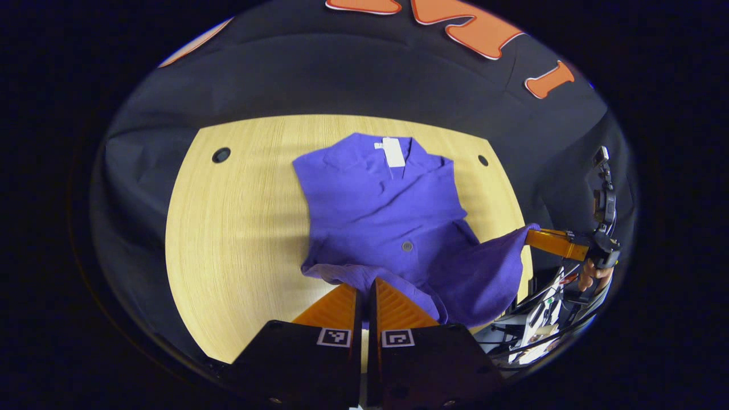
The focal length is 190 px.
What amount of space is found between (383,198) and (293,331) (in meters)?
0.35

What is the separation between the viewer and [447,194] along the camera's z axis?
439mm

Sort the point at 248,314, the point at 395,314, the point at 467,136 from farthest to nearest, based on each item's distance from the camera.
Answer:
the point at 467,136, the point at 248,314, the point at 395,314

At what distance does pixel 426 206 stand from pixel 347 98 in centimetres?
39.1

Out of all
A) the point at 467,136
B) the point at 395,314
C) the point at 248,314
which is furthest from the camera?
the point at 467,136

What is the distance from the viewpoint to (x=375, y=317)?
0.307ft

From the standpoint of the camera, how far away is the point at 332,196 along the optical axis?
377 mm

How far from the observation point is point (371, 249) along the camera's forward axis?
34.8 centimetres

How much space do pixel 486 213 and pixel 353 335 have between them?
540 millimetres

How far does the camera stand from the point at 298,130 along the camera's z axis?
0.43 m

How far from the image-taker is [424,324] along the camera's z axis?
8.0 centimetres

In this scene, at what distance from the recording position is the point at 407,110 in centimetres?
47.3

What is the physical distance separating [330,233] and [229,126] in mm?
505

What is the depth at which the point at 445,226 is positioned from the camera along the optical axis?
0.40 metres

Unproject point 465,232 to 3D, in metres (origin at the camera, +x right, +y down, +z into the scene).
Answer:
(0.252, 0.063, 0.402)

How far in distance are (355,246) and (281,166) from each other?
0.27 m

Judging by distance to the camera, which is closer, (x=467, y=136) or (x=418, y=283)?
(x=418, y=283)

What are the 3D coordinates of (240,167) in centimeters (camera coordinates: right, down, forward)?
(-30.4, -11.8, 36.4)

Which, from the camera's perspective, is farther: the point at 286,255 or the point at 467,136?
the point at 467,136

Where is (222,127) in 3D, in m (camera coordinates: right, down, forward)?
(-0.454, -0.301, 0.391)

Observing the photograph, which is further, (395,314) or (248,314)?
(248,314)

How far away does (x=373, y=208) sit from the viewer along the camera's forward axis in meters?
0.38

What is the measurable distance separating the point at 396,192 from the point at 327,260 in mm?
229
